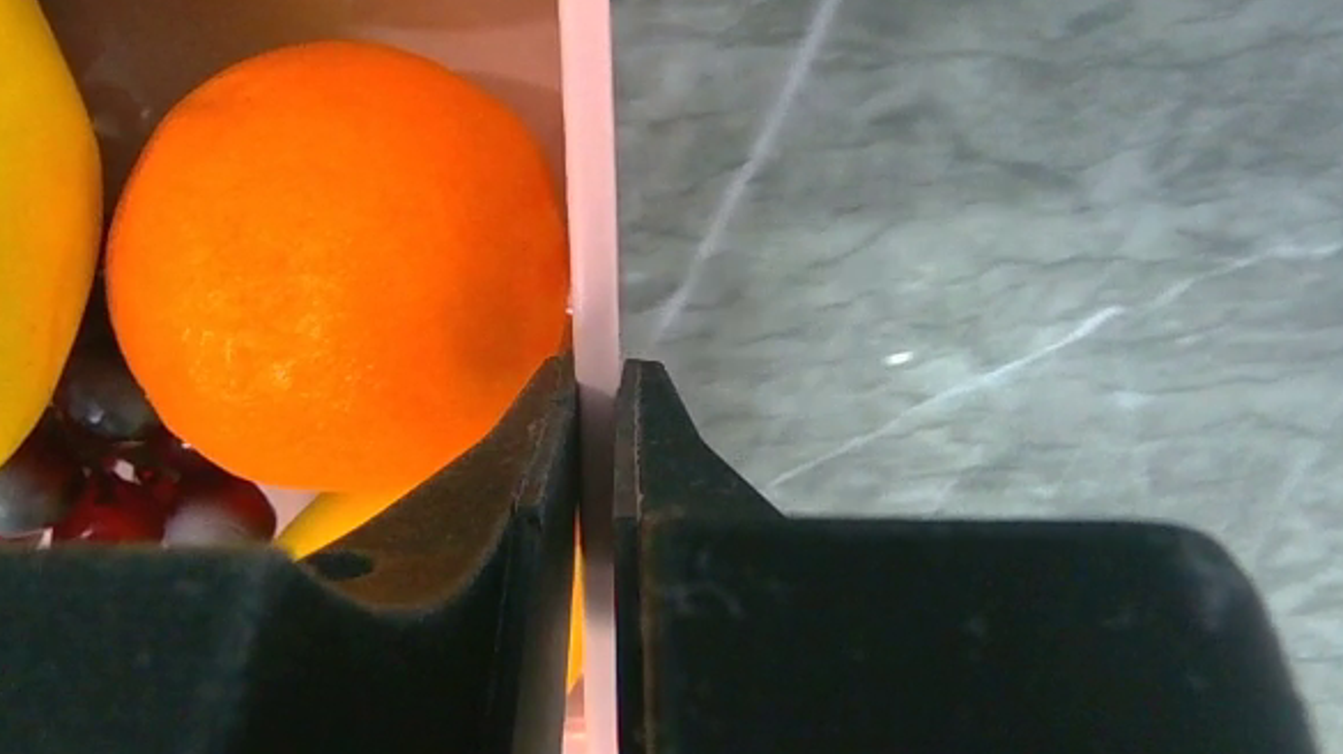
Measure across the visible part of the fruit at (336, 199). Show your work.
Physical size ≈ 7.1 cm
Opposite edges: (336, 42), (336, 490)
Size in the image = 490 − 42 = 448 px
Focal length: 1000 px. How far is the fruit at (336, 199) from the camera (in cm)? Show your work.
Distance from the camera = focal length × physical size ÷ size in the image = 1000 × 7.1 ÷ 448 = 15.8 cm
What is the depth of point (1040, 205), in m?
0.20
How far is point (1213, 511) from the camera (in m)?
0.22
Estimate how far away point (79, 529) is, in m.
0.18
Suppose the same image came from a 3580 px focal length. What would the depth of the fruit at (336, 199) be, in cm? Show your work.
Distance from the camera = focal length × physical size ÷ size in the image = 3580 × 7.1 ÷ 448 = 56.7 cm
